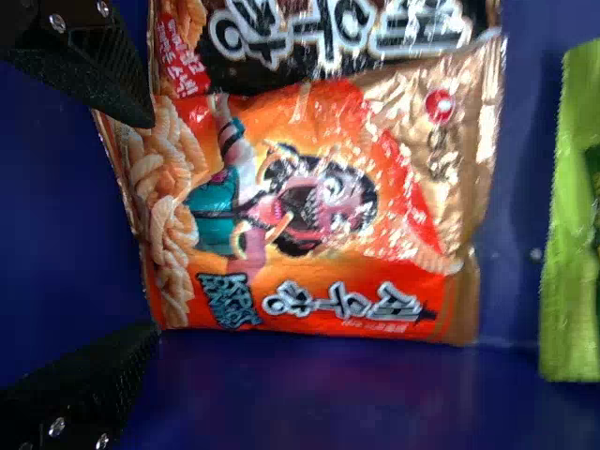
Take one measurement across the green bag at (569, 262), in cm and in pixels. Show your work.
Physical size ≈ 16.5 cm
Edges: (569, 51), (569, 382)
Apparent size = 382 − 51 = 331 px
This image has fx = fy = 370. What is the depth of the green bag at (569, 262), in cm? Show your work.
Depth = focal length × physical size / apparent size = 370 × 16.5 / 331 = 18.4 cm
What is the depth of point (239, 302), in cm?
22.3
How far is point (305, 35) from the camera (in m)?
0.19
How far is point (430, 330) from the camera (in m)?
0.22
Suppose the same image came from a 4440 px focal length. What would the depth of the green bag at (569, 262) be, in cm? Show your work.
Depth = focal length × physical size / apparent size = 4440 × 16.5 / 331 = 221.3 cm
